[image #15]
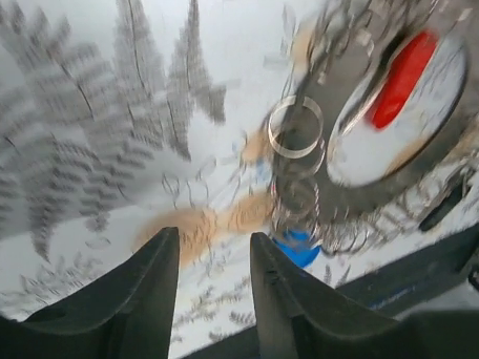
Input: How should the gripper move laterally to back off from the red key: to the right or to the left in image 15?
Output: left
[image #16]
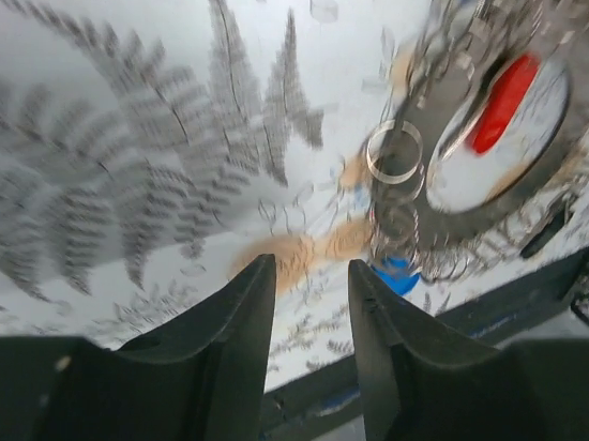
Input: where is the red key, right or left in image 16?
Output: right
